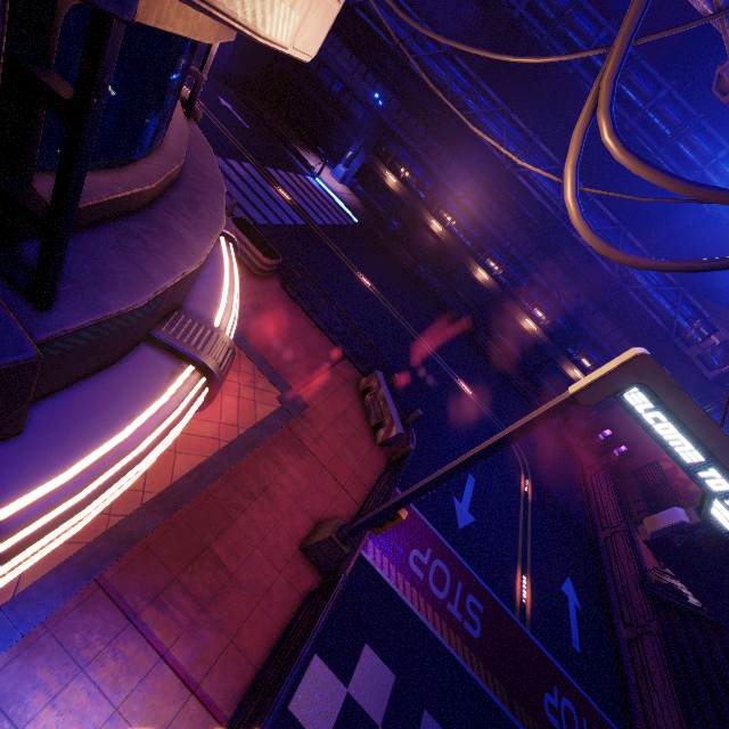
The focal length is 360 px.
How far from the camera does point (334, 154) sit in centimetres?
2906

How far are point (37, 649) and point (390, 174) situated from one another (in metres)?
29.4

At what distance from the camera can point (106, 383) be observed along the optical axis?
105 inches

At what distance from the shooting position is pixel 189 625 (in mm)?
5914

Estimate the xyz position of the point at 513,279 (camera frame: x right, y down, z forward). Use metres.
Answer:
(10.82, -6.18, 26.53)

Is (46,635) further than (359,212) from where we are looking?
No

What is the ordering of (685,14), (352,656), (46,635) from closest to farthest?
(46,635) < (352,656) < (685,14)

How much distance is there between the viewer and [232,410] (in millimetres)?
9000

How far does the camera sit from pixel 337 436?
10.8 meters

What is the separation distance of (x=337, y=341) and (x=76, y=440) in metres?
11.8

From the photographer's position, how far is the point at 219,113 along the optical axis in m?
21.5

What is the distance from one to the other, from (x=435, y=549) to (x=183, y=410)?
998cm

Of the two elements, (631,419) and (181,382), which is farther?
(631,419)

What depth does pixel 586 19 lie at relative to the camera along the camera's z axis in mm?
22109

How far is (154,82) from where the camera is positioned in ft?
7.83

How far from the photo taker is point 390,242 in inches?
1067

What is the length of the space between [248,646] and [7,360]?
21.9ft

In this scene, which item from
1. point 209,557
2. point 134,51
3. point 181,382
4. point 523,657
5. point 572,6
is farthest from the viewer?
point 572,6

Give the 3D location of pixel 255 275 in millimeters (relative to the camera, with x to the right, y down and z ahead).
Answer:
(-3957, -3252, 13258)

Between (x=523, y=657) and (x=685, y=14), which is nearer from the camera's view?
(x=523, y=657)

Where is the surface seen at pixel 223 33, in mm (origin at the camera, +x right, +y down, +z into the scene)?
(-935, -2200, 2424)

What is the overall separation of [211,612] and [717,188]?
10.1m

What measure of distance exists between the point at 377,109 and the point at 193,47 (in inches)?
942
